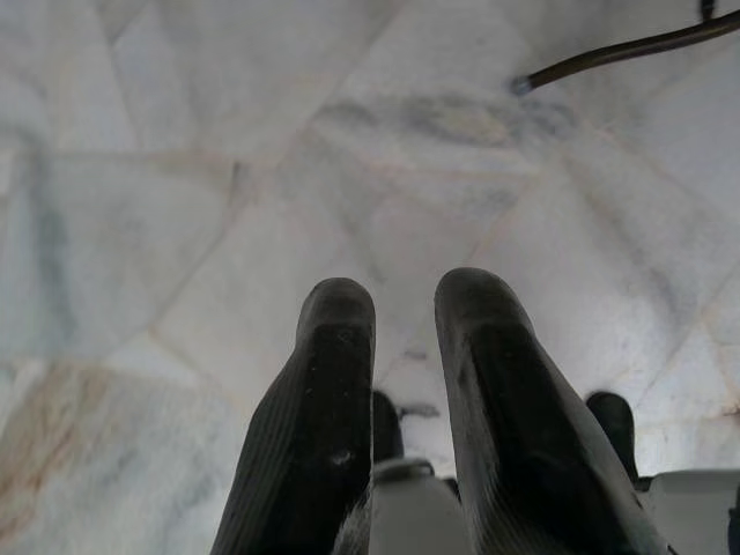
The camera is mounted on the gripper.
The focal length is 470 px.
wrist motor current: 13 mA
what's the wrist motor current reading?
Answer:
13 mA
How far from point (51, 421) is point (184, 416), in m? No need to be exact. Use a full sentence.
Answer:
The distance separating point (184, 416) and point (51, 421) is roughly 0.20 m.
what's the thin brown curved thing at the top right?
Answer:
looks like a tube or rod with a pale tip
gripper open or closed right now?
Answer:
open
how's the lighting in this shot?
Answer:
dim, with a brighter patch at right
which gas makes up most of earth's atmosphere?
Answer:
nitrogen
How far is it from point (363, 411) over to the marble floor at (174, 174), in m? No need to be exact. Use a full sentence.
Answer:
Going straight from point (363, 411) to the marble floor at (174, 174) covers 0.72 m.
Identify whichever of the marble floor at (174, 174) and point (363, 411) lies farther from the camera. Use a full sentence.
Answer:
Ranking the marble floor at (174, 174) and point (363, 411) by depth, the farther comes out as the marble floor at (174, 174).
